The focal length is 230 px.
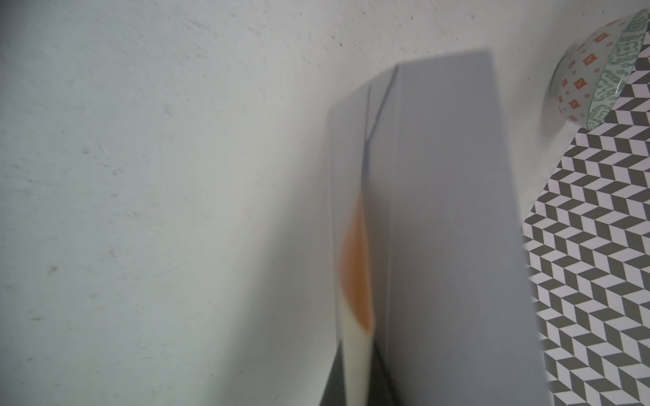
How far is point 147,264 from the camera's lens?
14.1cm

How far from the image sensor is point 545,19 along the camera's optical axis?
0.904ft

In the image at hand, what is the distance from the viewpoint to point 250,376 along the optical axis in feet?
0.754

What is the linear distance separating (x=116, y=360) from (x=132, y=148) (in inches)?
5.35

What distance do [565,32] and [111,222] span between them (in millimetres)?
535

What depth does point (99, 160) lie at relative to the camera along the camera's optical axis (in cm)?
11.2

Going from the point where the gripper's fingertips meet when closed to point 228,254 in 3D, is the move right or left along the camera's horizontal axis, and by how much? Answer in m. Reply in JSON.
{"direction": "left", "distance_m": 0.079}

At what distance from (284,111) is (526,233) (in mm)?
621

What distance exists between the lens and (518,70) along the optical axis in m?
0.285

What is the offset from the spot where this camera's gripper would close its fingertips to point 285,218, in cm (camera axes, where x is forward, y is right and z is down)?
(8.9, -4.0, -4.2)

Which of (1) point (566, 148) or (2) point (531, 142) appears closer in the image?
(2) point (531, 142)

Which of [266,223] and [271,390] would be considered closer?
[266,223]

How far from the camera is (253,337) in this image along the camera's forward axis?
21.2 cm

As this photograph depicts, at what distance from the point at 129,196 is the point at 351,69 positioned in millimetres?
157

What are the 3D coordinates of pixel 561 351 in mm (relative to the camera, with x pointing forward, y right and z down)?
(447, 459, 267)

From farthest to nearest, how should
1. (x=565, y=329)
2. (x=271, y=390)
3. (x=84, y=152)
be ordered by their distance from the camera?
(x=565, y=329) → (x=271, y=390) → (x=84, y=152)

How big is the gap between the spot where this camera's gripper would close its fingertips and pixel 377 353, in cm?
2.2

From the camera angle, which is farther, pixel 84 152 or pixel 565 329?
pixel 565 329

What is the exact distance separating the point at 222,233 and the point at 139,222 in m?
0.046

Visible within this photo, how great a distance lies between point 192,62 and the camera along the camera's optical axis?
11.6 cm

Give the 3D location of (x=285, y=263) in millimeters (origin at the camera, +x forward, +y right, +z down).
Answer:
(200, -38, 47)

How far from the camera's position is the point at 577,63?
305mm

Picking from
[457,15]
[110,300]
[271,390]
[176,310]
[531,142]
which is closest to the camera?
[110,300]

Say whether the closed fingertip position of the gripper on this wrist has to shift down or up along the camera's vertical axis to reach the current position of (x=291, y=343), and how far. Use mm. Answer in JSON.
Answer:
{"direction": "down", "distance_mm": 89}

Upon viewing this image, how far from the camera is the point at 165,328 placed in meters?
0.163

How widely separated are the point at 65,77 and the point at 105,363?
0.161 metres

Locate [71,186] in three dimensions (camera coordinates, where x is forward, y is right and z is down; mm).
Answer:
(110, -124, -9)
